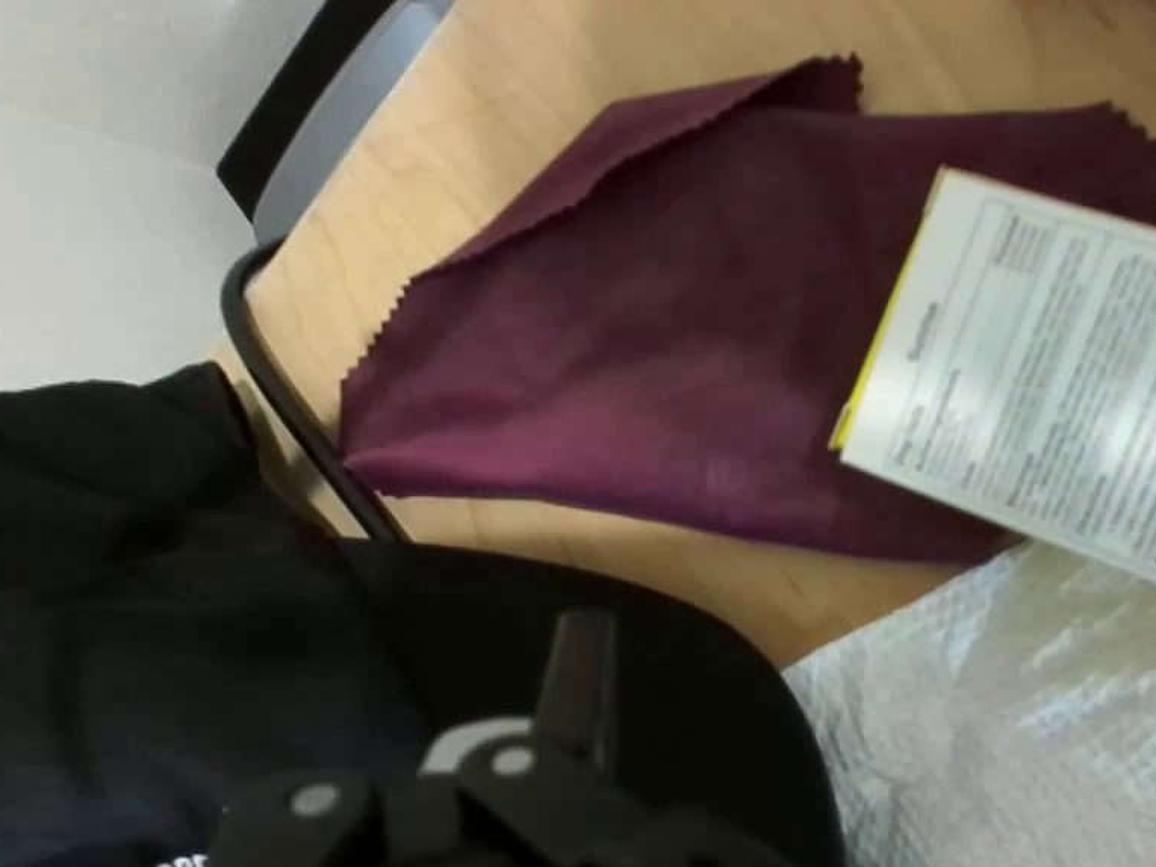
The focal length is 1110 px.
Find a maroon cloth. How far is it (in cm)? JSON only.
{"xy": [609, 368], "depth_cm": 24.7}
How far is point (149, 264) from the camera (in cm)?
101.7
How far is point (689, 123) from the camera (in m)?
0.229
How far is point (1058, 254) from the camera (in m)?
0.174
